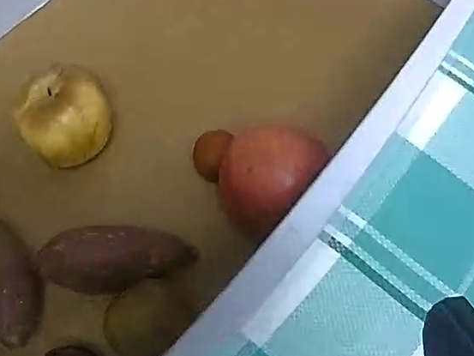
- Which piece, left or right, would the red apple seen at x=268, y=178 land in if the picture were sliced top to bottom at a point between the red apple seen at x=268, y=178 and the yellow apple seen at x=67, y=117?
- right
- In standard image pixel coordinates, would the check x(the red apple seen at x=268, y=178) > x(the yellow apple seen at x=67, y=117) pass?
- yes
